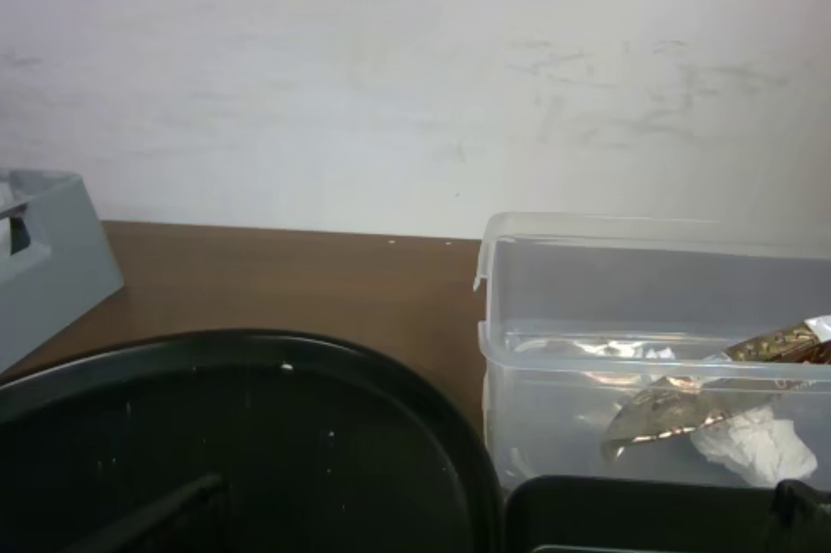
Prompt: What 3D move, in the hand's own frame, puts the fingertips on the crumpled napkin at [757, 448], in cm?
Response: 13.8 centimetres to the right, then 12.2 centimetres down, then 16.5 centimetres forward

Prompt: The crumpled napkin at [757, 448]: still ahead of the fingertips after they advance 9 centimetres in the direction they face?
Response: yep

